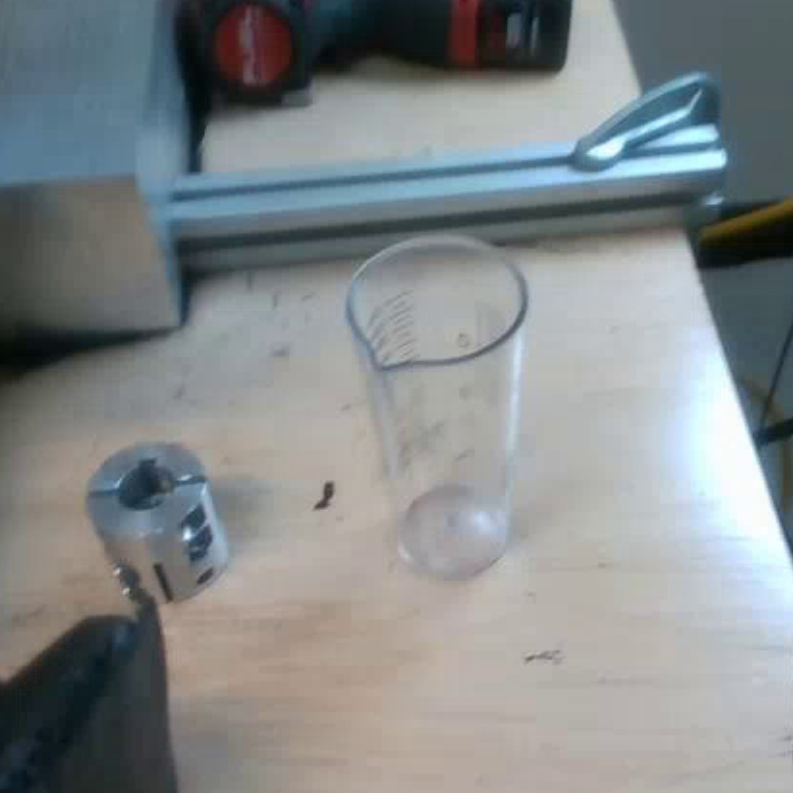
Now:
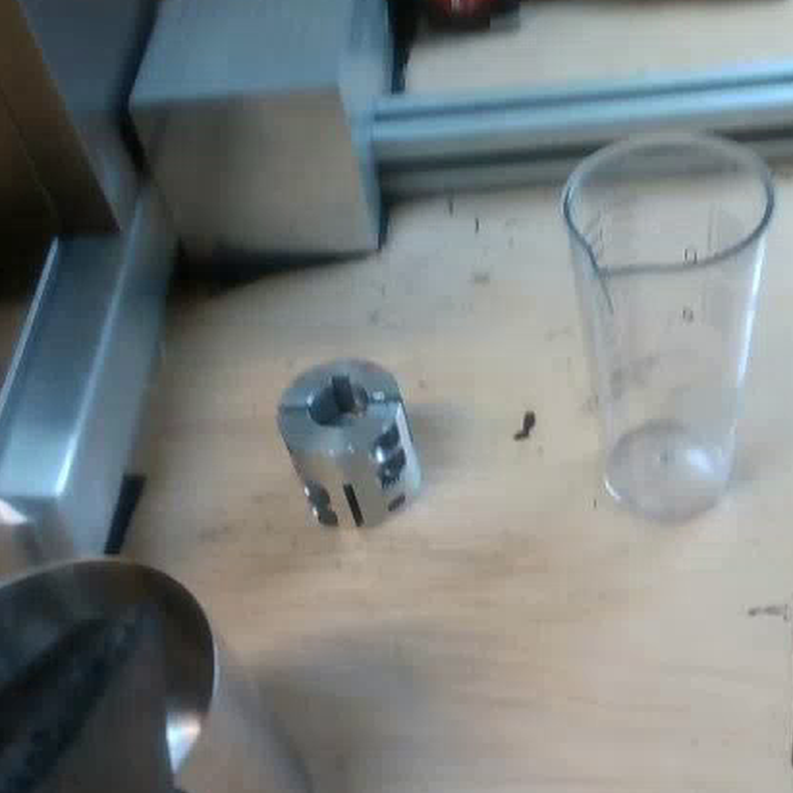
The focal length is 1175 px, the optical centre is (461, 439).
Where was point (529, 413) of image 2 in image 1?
[329, 483]
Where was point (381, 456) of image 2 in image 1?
[188, 534]
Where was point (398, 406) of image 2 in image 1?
[203, 485]
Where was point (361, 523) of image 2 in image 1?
[171, 599]
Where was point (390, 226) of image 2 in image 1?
[192, 303]
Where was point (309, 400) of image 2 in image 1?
[117, 484]
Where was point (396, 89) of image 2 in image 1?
[194, 166]
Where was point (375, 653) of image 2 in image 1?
[188, 722]
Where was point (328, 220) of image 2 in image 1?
[130, 300]
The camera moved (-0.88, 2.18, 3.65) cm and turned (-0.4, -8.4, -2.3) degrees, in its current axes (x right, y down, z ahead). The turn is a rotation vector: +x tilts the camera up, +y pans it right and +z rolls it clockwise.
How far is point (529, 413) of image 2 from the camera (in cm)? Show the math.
Match in image 1: (329, 483)
Lens distortion: small
Corrected for the turn = (329, 483) rotated by (0.4, 8.4, 2.3) degrees = (500, 473)
Disparity in y = 473 - 413 = 60 px
Pixels from centre = 473 - 439 = 34 px
Depth = (focal length · move down - pixels from centre · move ahead) / disparity = (1175 · 2.18 - 34 · 3.65) / 60 = (2561.5 - 124.1) / 60 = 2437.4 / 60 = 40.6 cm
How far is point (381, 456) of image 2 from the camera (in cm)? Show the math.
Match in image 1: (188, 534)
Lens distortion: small
Corrected for the turn = (188, 534) rotated by (0.4, 8.4, 2.3) degrees = (362, 516)
Disparity in y = 516 - 456 = 60 px
Pixels from centre = 516 - 439 = 77 px
Depth = (focal length · move down - pixels from centre · move ahead) / disparity = (1175 · 2.18 - 77 · 3.65) / 60 = (2561.5 - 281.05) / 60 = 2280.45 / 60 = 38.0 cm
